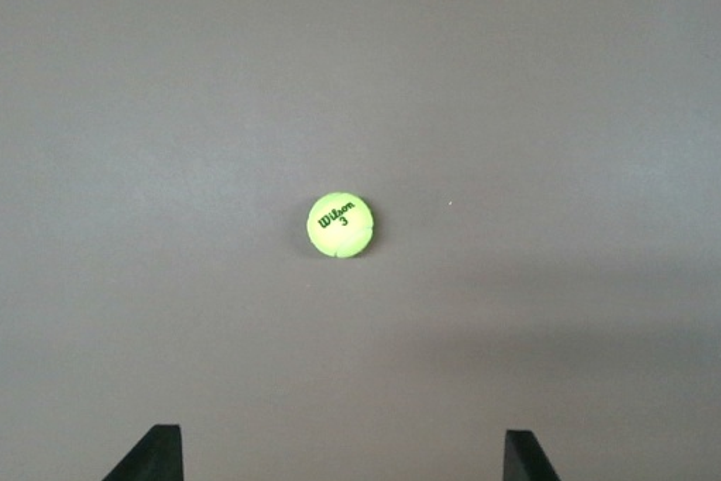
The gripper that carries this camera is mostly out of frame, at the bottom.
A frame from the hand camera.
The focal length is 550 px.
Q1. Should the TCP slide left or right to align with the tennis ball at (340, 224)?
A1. left

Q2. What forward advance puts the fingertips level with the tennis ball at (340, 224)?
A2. roughly 15.5 inches

